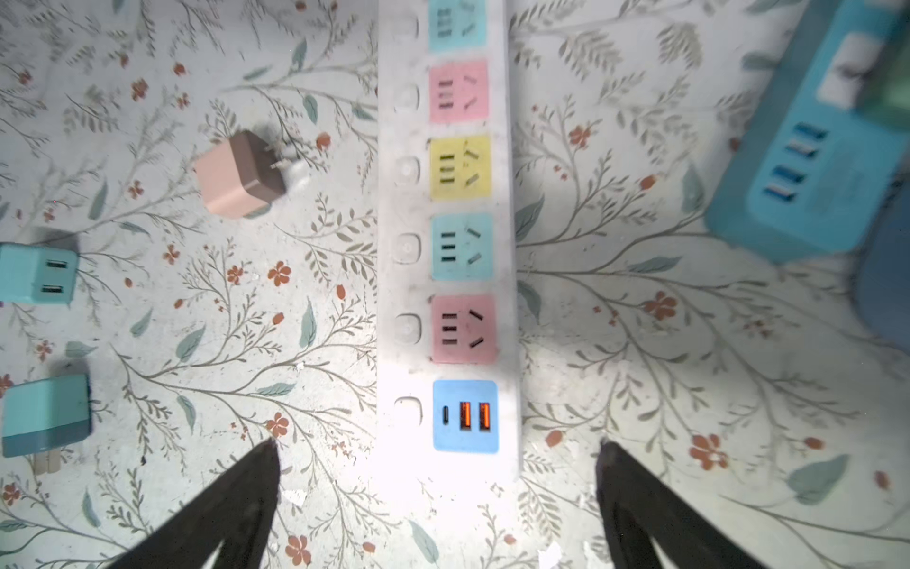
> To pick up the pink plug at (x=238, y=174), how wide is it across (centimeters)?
Approximately 5.5cm.
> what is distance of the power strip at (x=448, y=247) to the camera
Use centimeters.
Approximately 17.8cm.
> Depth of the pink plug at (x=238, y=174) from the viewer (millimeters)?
Approximately 206mm.
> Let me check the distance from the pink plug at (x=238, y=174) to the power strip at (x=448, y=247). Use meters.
Approximately 0.145m.
